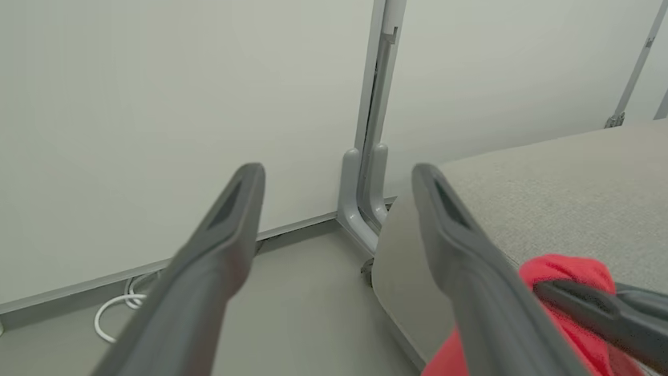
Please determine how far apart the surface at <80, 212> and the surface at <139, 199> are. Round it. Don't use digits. Eight centimetres.
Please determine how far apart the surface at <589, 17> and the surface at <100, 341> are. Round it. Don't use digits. One hundred thirty-three centimetres.
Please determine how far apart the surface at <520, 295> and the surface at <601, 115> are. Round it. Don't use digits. One hundred fifty-five centimetres.
